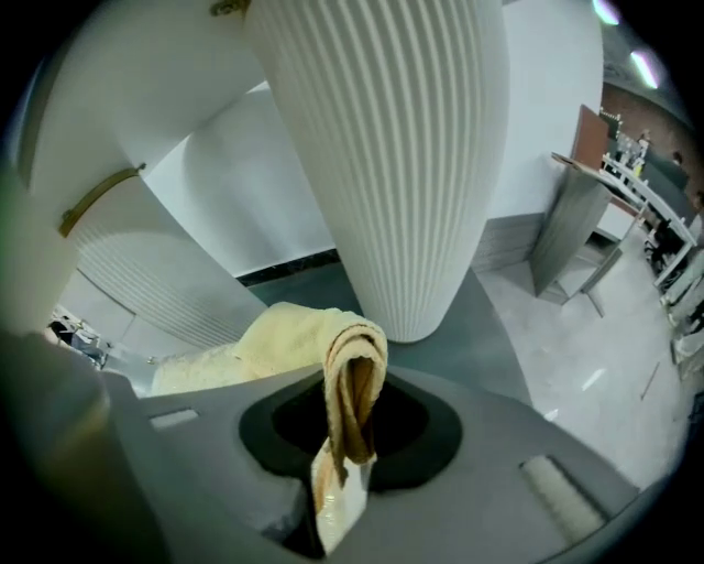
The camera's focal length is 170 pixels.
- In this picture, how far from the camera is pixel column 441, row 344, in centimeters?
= 47.1
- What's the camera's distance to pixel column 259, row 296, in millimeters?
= 805
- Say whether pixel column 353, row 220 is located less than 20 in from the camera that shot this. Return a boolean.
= true
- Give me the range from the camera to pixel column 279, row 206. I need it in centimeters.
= 56.3
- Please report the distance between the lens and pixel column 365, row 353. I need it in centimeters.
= 8.0
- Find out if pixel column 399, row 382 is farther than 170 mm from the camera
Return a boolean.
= false
